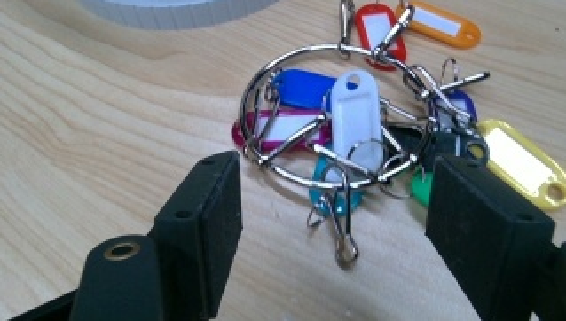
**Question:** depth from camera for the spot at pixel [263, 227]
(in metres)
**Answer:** Roughly 0.158 m from the viewpoint.

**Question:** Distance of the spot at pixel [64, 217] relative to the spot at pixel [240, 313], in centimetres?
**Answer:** 8.7 cm or so.

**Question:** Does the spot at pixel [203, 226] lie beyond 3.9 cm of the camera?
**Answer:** Yes

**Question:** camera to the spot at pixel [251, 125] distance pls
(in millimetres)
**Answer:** The spot at pixel [251, 125] sits about 180 mm away.

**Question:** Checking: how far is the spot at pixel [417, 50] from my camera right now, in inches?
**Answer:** Around 8.0 in.

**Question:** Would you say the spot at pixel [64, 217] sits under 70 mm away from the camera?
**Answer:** No

